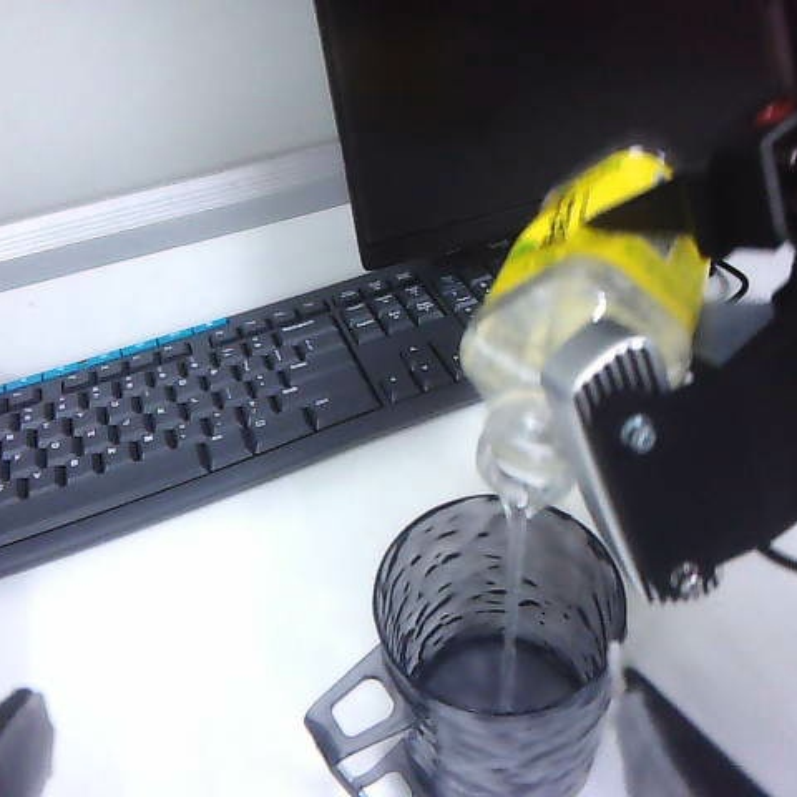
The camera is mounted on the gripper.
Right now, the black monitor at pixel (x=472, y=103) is 32 centimetres from the gripper tips.
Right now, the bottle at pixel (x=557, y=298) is 11 centimetres from the gripper tips.
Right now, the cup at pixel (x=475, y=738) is 14 centimetres from the gripper tips.
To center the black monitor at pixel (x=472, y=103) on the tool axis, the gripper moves 4 centimetres to the right and 3 centimetres up.
